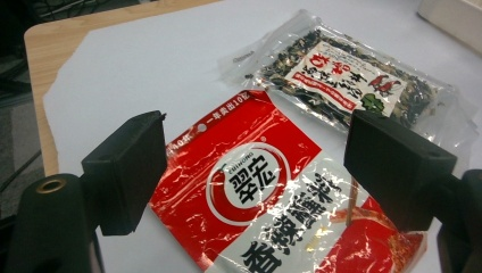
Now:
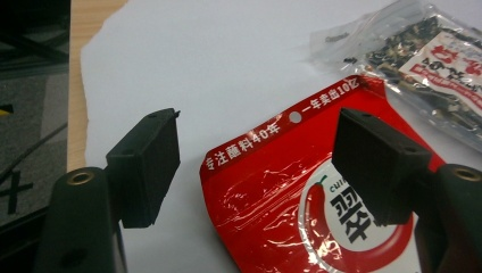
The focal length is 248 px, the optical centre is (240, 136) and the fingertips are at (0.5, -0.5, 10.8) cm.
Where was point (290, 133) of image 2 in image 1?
[198, 139]
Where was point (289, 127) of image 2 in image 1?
[197, 135]
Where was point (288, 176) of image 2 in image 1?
[198, 168]
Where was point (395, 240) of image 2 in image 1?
[271, 197]
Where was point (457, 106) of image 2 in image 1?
[319, 101]
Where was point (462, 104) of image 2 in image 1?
[323, 98]
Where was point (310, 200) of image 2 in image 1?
[214, 181]
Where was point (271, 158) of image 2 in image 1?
[185, 158]
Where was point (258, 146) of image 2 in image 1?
[177, 151]
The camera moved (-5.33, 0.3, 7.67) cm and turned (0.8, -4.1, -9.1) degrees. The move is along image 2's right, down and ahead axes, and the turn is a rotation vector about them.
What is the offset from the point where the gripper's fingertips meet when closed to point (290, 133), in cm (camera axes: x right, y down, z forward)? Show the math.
Match in image 1: (198, 139)
Lens distortion: small
Corrected for the turn = (198, 139) rotated by (-0.8, 4.1, 9.1) degrees = (216, 137)
Disparity in x = 216 − 290 = -74 px
Pixels from centre = 216 − 240 = -24 px
Depth = (focal length × move right − pixels from centre × move ahead) / disparity = (248 × (-5.33) − (-24) × 7.67) / (-74) = (-1321.84 − (-184.08)) / (-74) = -1137.76 / (-74) = 15.4 cm
Right of the camera = (x − centre x) × depth / focal length = (290 − 240) × 15.4 / 248 = 3.1 cm
Down from the camera = (y − centre y) × depth / focal length = (133 − 136) × 15.4 / 248 = -0.2 cm
From the fingertips = (right, down, depth) − fingertips = (3.1, -0.2, 15.4) − (0.5, -0.5, 10.8) = (2.6, 0.3, 4.6) cm
Between the fingers? no
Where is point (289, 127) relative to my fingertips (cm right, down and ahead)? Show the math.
Match in image 1: (197, 135)
Lens distortion: small
Corrected for the turn = (197, 135) rotated by (-0.8, 4.1, 9.1) degrees = (215, 133)
Disparity in x = 215 − 289 = -74 px
Pixels from centre = 215 − 240 = -25 px
Depth = (focal length × move right − pixels from centre × move ahead) / disparity = (248 × (-5.33) − (-25) × 7.67) / (-74) = (-1321.84 − (-191.75)) / (-74) = -1130.09 / (-74) = 15.3 cm
Right of the camera = (x − centre x) × depth / focal length = (289 − 240) × 15.3 / 248 = 3.0 cm
Down from the camera = (y − centre y) × depth / focal length = (127 − 136) × 15.3 / 248 = -0.6 cm
From the fingertips = (right, down, depth) − fingertips = (3.0, -0.6, 15.3) − (0.5, -0.5, 10.8) = (2.5, -0.1, 4.5) cm
Between the fingers? no
